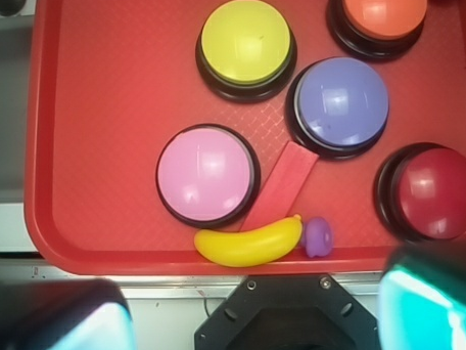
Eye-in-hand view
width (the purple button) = 76 millimetres.
